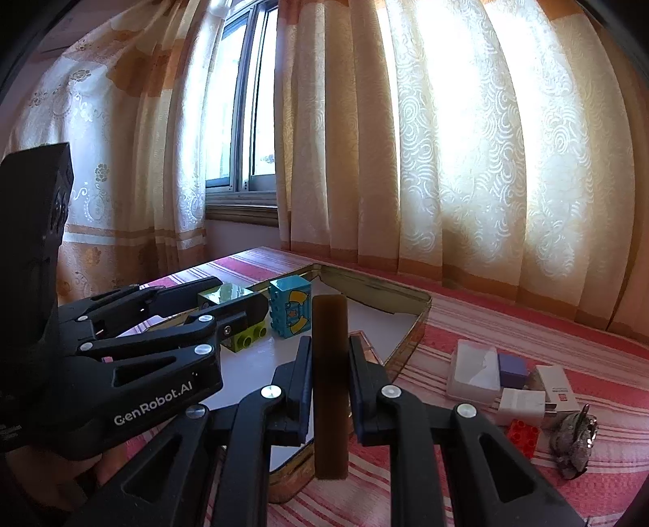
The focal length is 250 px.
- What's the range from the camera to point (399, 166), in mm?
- 418mm
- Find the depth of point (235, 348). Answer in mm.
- 147mm
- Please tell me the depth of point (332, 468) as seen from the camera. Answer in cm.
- 8.5cm
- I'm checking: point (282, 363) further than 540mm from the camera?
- Nope
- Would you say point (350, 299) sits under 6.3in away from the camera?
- Nope
